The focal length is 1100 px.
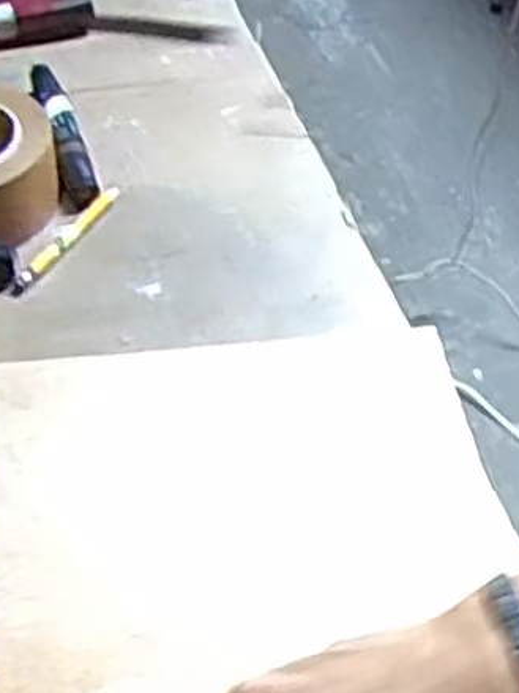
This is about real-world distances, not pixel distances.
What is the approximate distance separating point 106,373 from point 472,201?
1396 mm

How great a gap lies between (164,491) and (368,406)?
0.12 metres

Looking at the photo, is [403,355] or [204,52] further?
[204,52]

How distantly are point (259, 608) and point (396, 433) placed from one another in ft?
0.43

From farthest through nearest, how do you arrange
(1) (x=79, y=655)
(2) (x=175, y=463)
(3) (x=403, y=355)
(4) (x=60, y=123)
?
(4) (x=60, y=123)
(3) (x=403, y=355)
(2) (x=175, y=463)
(1) (x=79, y=655)

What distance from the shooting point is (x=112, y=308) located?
2.083 feet

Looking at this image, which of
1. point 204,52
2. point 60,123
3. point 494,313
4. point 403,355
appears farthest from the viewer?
point 494,313

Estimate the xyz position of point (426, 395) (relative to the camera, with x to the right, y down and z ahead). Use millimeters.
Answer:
(91, 27, 591)

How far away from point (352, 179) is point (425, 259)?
0.27m

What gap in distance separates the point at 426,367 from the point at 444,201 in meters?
1.33

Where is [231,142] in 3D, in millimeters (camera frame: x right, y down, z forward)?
(-19, -138, 751)

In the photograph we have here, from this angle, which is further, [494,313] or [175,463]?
[494,313]

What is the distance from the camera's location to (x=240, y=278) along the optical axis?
65.3cm

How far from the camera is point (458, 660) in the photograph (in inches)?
12.38

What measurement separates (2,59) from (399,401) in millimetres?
406

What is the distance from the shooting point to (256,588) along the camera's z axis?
502 millimetres

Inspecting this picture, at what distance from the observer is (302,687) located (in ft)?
1.14

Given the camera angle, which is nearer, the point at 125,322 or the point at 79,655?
the point at 79,655

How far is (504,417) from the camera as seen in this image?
63.33 inches

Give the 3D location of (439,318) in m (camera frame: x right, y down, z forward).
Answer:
(0.286, -0.045, 1.734)

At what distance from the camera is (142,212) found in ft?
2.27

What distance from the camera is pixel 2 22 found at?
31.63 inches

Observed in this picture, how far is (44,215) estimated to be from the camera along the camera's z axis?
66.9cm
